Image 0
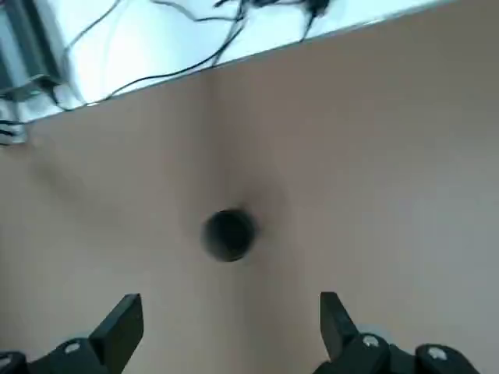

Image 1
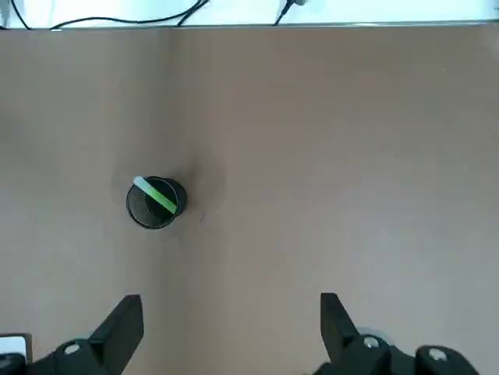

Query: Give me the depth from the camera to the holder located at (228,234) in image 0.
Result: around 604 mm
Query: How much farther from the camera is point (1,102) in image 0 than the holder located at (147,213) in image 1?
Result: 112 mm
